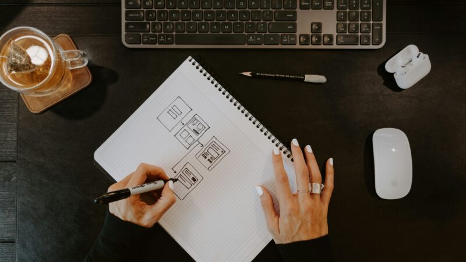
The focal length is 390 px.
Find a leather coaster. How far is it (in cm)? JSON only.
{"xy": [64, 92], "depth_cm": 61.9}
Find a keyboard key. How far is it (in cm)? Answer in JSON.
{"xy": [209, 39], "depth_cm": 61.7}
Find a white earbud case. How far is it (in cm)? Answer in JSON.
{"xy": [408, 66], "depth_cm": 60.2}
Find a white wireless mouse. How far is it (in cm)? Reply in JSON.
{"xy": [392, 163], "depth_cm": 60.0}
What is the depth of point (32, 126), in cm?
62.7
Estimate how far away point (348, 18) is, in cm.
61.0
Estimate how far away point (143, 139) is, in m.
0.618
